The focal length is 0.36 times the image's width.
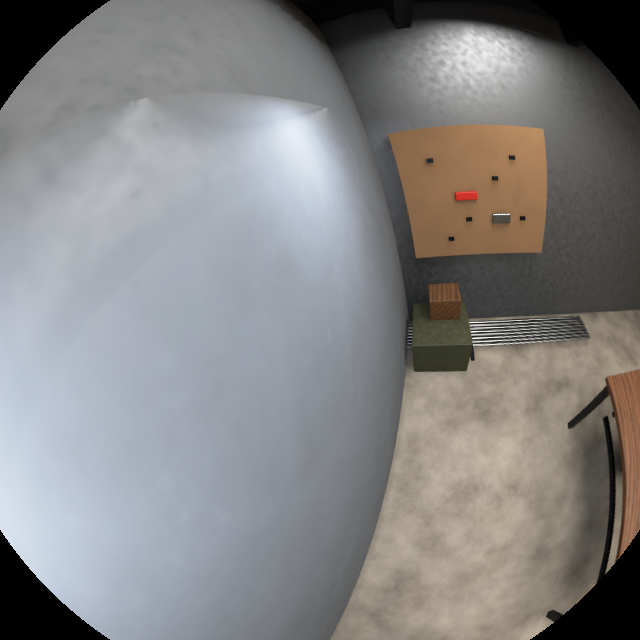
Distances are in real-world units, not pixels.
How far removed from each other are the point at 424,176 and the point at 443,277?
1.25m

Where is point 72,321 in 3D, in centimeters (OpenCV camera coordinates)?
(-24.3, 0.1, 13.2)

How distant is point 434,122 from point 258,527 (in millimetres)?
2623

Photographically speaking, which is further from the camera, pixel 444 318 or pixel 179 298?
pixel 444 318

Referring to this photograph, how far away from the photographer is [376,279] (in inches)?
49.89

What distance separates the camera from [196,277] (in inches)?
11.12

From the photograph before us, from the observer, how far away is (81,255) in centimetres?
13.8

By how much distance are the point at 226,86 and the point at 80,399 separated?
58.5 centimetres

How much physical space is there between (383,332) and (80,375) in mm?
1390

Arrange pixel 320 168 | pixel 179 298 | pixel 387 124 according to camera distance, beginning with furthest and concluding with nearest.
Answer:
pixel 387 124
pixel 320 168
pixel 179 298

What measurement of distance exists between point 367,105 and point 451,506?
3.63 meters

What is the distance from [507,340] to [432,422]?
1419 millimetres

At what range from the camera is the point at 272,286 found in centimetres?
43.7

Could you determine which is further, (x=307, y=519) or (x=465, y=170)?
(x=465, y=170)

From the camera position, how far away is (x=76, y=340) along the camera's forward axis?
13.5 centimetres

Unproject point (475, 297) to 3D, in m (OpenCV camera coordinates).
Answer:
(1.974, -0.286, 2.461)

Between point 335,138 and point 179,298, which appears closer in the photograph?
point 179,298

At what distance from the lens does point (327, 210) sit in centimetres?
69.4

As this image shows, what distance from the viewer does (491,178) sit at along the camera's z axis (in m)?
1.37

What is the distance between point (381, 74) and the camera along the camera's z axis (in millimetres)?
1111

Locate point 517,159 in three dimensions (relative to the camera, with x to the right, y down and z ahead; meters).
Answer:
(1.718, -1.396, 1.117)

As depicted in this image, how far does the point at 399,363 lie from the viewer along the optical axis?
6.733ft

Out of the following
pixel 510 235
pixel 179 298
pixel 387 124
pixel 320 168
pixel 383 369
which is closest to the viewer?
pixel 179 298
